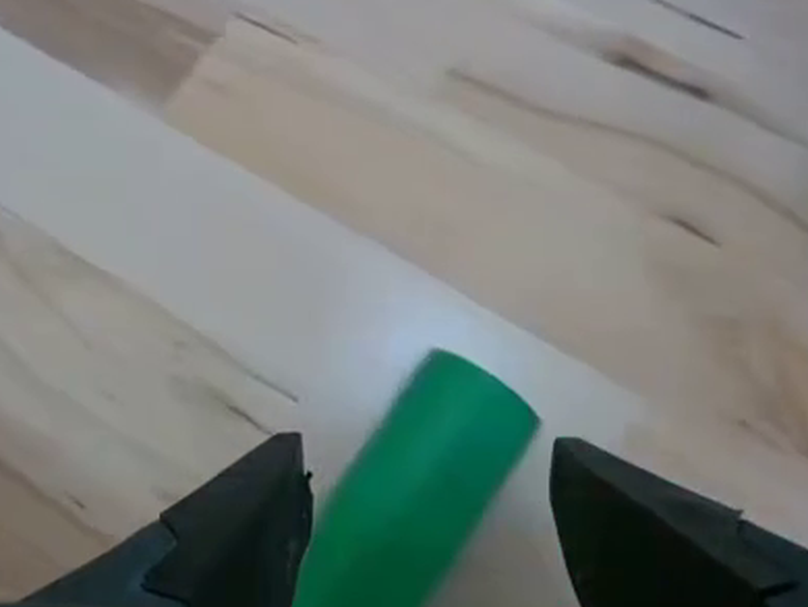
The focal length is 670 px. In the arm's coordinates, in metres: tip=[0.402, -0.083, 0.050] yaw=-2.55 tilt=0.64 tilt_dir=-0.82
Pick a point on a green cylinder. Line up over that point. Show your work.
Green cylinder: at (409, 504)
Spot straight below the gripper: (438, 473)
Error right in the image ≈ -0.006 m
Error up in the image ≈ -0.006 m
Image right, in the arm's axes = (cos(yaw), sin(yaw)) = (cos(-2.55), sin(-2.55)) = (-0.830, -0.558)
Image up, in the arm's axes = (-sin(yaw), cos(yaw)) = (0.558, -0.830)
Move = error right · image right + error up · image up = -0.006 · (-0.830, -0.558) + (-0.006) · (0.558, -0.830) = (0.002, 0.008) m
Goal = tip + move = (0.402, -0.083) + (0.002, 0.008) = (0.404, -0.075) m
Length of the move = √(0.002² + 0.008²) = 0.008 m
Lined up before the move (within 0.02 m)? 0.008 < 0.02, so yes
